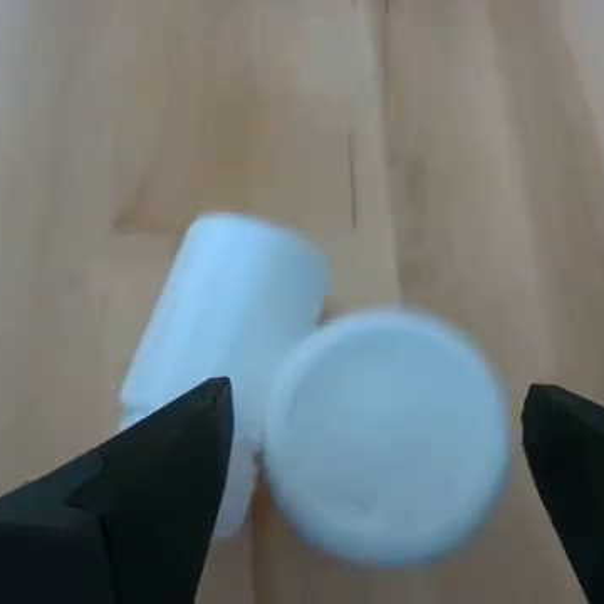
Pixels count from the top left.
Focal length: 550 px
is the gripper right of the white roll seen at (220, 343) Yes.
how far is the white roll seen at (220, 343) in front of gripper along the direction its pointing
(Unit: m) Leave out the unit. 0.013
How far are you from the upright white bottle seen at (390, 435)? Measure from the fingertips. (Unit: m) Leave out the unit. 0.027
